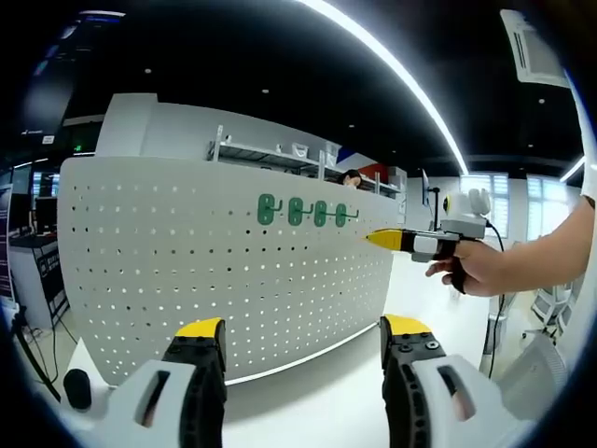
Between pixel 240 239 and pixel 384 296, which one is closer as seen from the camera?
pixel 240 239

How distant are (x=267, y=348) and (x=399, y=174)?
5156mm

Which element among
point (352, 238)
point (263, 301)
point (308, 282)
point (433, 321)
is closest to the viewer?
point (263, 301)

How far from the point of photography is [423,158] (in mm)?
3996

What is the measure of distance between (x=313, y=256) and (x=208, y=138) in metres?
2.73

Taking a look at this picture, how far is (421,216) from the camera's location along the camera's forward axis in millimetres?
4600

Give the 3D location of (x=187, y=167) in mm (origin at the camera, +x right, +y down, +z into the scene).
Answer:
(-140, -75, 208)

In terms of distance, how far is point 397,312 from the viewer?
59.0cm

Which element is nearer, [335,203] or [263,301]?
[263,301]

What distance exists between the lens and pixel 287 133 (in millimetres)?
3078

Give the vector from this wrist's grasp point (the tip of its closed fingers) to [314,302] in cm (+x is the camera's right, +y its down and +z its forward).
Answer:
(2.9, 9.1, 23.1)

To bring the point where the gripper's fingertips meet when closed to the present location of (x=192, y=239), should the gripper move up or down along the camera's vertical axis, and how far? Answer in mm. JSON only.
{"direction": "up", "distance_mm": 36}

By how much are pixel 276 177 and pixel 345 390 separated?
1.292ft

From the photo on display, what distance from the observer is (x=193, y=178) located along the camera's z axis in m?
0.21

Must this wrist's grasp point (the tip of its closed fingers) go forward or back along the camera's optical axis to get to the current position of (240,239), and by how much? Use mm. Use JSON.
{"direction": "forward", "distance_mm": 136}

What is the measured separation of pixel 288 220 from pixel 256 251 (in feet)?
0.22

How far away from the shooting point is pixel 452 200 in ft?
0.72

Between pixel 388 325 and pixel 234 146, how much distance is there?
7.729 ft

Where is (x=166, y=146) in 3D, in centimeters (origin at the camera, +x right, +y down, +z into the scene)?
(-178.6, -108.5, 200.9)

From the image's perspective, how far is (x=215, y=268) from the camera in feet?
0.80

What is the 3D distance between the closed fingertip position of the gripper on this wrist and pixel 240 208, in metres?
0.17

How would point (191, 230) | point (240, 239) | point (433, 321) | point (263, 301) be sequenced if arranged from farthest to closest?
point (433, 321)
point (263, 301)
point (240, 239)
point (191, 230)

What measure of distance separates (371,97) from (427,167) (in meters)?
3.17

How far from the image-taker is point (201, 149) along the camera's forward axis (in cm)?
230.8

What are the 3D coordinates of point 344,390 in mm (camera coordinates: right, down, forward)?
(81, 302, 268)

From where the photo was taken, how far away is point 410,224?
4776mm

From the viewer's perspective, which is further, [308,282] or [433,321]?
[433,321]
